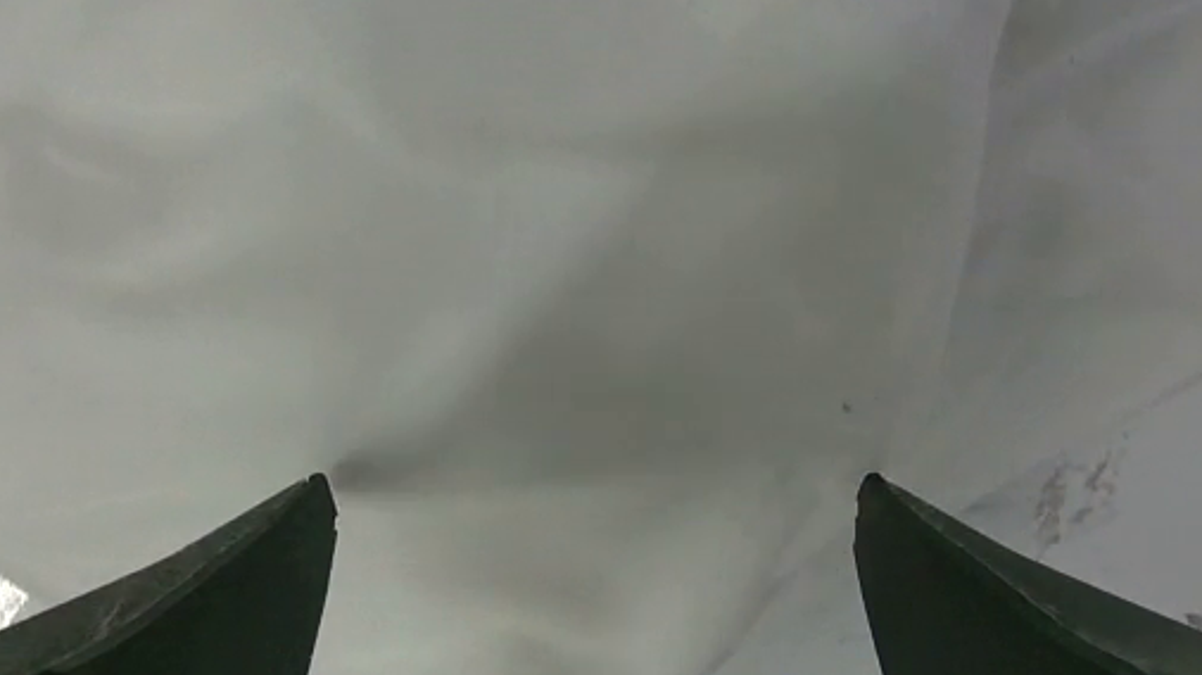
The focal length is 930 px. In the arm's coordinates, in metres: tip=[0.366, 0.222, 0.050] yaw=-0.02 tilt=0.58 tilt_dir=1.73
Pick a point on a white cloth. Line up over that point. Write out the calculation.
White cloth: pixel (490, 160)
Going straight down, the gripper lands at: (603, 466)
Gap right in the picture: about -0.018 m
Gap up in the picture: about 0.053 m
Picture right, in the arm's axes = (cos(yaw), sin(yaw)) = (cos(-0.02), sin(-0.02)) = (1.000, -0.020)
Picture up, in the arm's axes = (-sin(yaw), cos(yaw)) = (0.020, 1.000)
Move = gap right * picture right + gap up * picture up = -0.018 * (1.000, -0.020) + 0.053 * (0.020, 1.000) = (-0.017, 0.053) m
New position = tip + move = (0.366, 0.222) + (-0.017, 0.053) = (0.349, 0.275) m
Length of the move = sqrt((-0.017)^2 + 0.053^2) = 0.056 m
Lined up before the move (within 0.02 m)? 0.056 >= 0.02, so no
